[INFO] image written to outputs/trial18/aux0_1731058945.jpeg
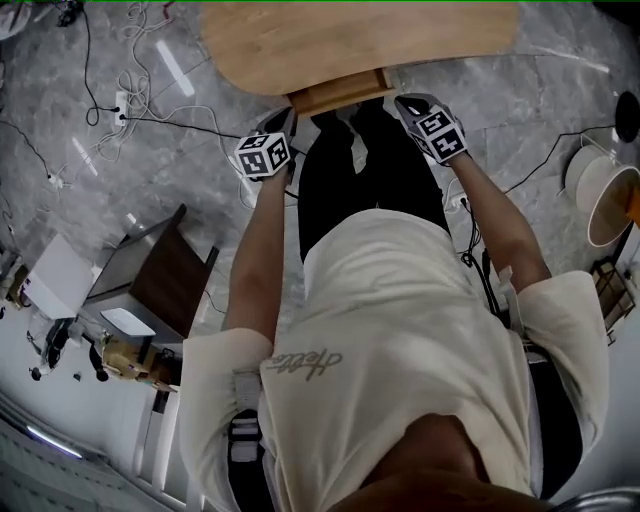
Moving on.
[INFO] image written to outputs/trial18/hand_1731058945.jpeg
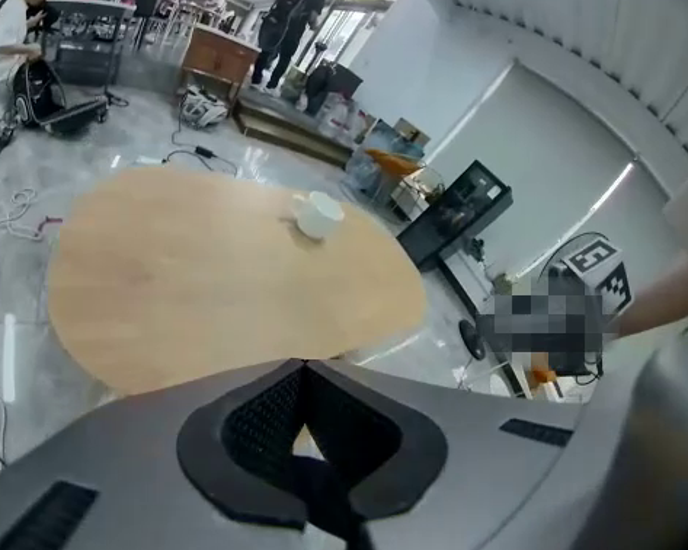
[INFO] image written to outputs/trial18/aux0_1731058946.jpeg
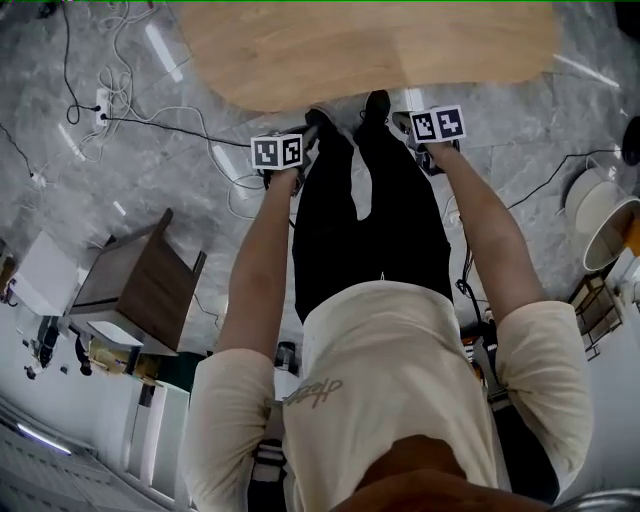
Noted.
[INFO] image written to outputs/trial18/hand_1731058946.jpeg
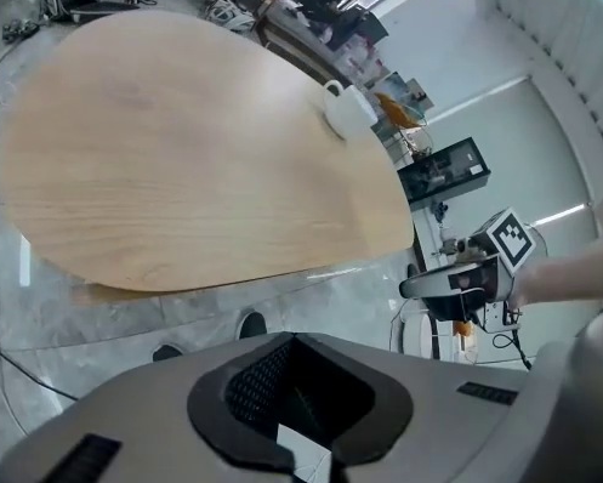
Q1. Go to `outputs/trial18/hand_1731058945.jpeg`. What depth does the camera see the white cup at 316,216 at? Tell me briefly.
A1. 505 mm from the camera.

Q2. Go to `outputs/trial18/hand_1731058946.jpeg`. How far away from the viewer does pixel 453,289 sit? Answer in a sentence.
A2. Pixel 453,289 sits about 190 mm away.

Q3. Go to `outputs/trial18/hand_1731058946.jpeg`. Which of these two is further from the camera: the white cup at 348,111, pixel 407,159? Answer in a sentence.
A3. Pixel 407,159 lies farther out.

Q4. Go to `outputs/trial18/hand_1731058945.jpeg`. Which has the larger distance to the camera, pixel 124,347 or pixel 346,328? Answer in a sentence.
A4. It's pixel 346,328.

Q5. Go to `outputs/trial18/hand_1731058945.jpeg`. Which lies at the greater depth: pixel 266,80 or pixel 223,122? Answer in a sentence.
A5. That's pixel 266,80.

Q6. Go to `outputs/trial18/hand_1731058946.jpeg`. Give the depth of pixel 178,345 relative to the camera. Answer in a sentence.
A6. Pixel 178,345 sits about 450 mm away.

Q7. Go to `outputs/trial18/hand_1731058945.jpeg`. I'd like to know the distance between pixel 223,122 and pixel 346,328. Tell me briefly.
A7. Straight line: 2382 mm.

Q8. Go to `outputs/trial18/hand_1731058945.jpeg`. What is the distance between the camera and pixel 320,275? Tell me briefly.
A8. 503 mm, roughly.

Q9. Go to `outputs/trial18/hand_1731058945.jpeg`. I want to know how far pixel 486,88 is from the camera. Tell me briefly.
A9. Maybe 2004 mm.

